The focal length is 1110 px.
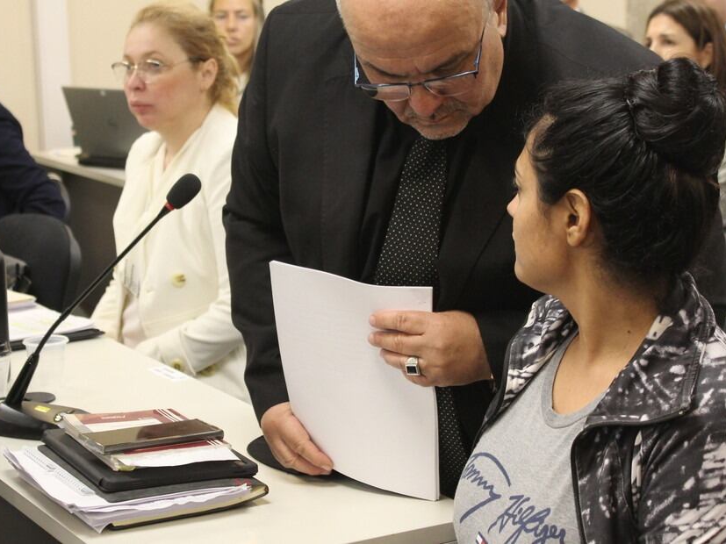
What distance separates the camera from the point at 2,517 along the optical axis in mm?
1984

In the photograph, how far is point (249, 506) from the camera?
1631 mm

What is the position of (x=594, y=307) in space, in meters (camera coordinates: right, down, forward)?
(0.28, 0.04, 1.35)

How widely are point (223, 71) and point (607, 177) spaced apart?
6.33 ft

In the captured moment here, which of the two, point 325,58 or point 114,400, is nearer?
point 325,58

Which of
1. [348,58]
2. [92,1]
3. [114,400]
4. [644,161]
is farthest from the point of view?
[92,1]

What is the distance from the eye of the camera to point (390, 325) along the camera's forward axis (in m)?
1.51

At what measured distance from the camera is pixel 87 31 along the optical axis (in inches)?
271

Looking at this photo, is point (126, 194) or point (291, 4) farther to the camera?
point (126, 194)

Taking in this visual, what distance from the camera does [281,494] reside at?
168 cm

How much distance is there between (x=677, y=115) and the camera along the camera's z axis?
4.07 ft

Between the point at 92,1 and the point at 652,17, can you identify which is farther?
the point at 92,1

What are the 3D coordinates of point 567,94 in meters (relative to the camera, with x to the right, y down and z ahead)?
(0.24, -0.21, 1.33)

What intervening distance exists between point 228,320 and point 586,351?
1401 mm

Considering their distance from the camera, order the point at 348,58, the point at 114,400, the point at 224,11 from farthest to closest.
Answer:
the point at 224,11, the point at 114,400, the point at 348,58

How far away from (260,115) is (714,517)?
99cm

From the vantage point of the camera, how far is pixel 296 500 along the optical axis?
166cm

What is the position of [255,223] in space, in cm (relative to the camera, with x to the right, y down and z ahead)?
(-18, -8, 187)

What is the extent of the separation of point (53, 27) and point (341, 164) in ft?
18.2

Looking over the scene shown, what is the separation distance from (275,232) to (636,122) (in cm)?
77

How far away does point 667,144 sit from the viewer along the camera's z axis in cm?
123

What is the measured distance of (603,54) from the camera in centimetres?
155

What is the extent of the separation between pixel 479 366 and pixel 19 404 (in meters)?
0.87
